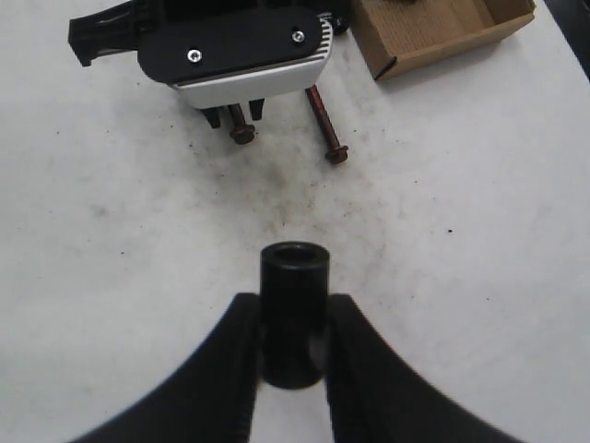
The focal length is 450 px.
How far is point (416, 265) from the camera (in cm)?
37.3
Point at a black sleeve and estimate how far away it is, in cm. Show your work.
Location: (293, 309)
Endpoints: (294, 241), (294, 389)
Size in pixels = 389 - 241 = 148 px
Real size ≈ 3.6 cm
Distance from the camera = focal length × real size / size in pixels = 450 × 3.6 / 148 = 10.9 cm
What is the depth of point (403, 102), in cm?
40.3
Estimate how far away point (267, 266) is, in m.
0.108
